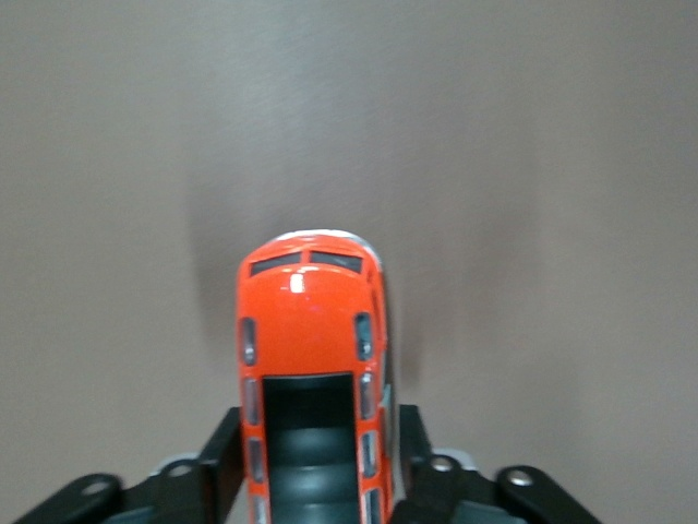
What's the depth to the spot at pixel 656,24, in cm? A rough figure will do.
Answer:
about 17 centimetres
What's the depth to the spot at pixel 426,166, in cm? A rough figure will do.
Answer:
about 17 centimetres
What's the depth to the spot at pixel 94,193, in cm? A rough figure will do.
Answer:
about 17 centimetres
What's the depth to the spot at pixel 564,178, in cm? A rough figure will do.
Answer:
about 17 centimetres
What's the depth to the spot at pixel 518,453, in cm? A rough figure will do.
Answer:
about 17 centimetres
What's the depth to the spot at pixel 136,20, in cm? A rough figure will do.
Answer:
about 17 centimetres
